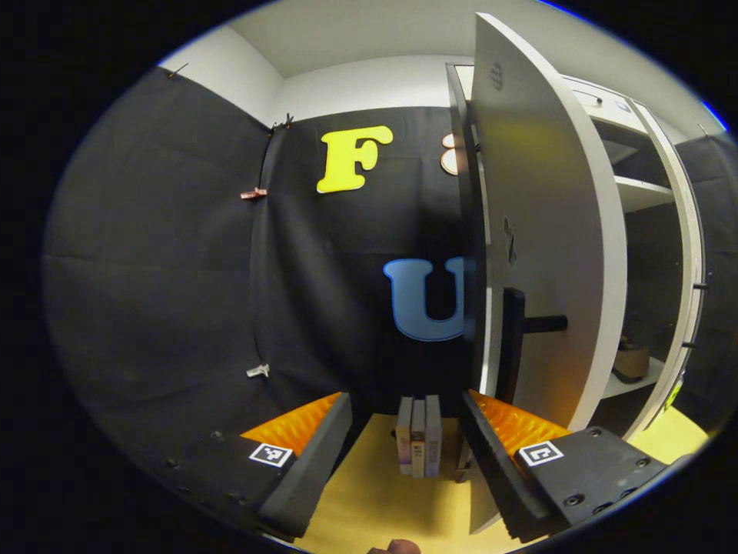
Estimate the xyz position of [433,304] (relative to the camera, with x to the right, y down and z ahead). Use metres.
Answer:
(0.235, 0.114, 0.867)

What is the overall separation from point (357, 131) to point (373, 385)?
3.986ft

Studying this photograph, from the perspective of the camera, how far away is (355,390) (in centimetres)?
92.0

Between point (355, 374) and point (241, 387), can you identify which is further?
point (355, 374)

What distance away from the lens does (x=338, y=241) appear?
0.915 metres

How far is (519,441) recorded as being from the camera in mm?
67

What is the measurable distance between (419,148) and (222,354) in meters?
1.099

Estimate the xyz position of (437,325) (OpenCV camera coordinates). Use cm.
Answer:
(24.9, 20.4, 87.1)

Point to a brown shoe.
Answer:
(633,360)

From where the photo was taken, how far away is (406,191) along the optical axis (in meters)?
0.857

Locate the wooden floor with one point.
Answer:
(376, 500)

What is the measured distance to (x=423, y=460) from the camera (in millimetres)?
457

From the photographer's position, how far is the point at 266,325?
2.832ft

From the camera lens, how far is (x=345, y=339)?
2.995 ft

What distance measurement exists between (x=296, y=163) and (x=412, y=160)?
1.604 feet

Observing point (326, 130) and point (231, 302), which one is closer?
point (231, 302)

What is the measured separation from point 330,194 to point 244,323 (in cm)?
64.0

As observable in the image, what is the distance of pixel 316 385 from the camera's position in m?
0.899
